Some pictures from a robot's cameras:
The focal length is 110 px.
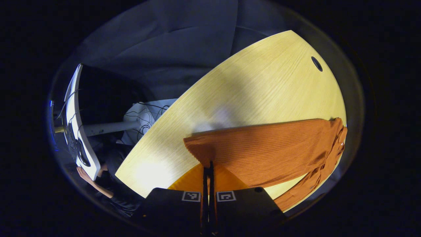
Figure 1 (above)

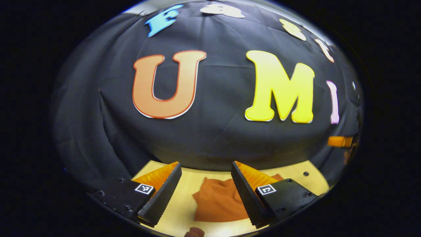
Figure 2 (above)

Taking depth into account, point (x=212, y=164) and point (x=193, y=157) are 10 centimetres apart.
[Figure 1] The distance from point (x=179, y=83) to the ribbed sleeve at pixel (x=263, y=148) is 82 centimetres.
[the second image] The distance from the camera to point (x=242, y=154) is 41 centimetres.
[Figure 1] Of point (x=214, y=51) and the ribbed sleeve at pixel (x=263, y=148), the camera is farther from point (x=214, y=51).
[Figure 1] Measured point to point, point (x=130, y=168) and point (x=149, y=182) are 5 centimetres apart.
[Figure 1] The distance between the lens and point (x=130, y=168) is 14 centimetres.
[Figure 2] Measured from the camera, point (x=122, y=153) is 43 centimetres away.
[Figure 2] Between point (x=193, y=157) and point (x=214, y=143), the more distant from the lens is point (x=193, y=157).
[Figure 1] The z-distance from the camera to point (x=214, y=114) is 13 centimetres.
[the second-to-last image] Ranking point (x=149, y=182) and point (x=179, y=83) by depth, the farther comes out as point (x=179, y=83).
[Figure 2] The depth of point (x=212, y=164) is 47 centimetres.
